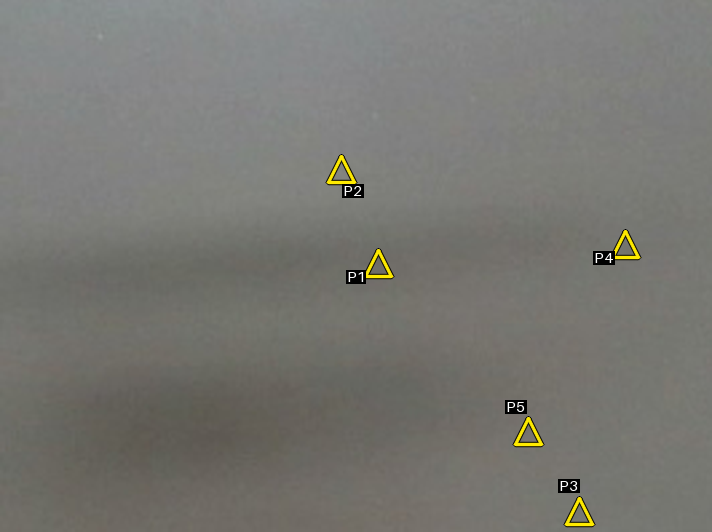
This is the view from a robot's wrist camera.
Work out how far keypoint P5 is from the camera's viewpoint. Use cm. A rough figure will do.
60

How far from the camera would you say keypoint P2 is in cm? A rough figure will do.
56

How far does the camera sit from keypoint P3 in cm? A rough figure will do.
62

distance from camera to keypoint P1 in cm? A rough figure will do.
57

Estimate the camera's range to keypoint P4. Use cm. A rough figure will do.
58

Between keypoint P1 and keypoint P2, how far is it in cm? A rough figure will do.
6

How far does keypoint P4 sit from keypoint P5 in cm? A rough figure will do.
12

